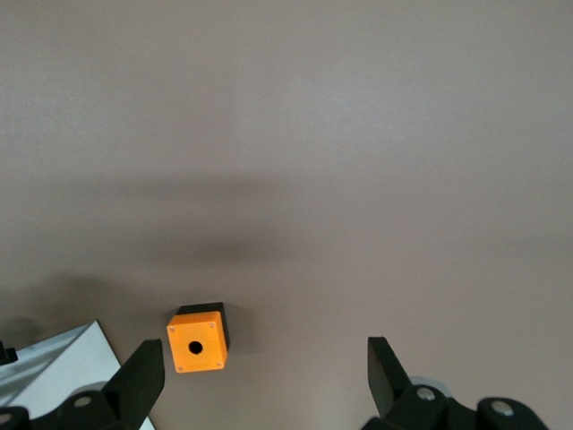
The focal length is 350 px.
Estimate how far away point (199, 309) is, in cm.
54.6
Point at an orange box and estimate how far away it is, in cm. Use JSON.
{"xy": [198, 333], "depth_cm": 49.6}
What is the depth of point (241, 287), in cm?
54.8
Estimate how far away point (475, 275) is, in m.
0.541
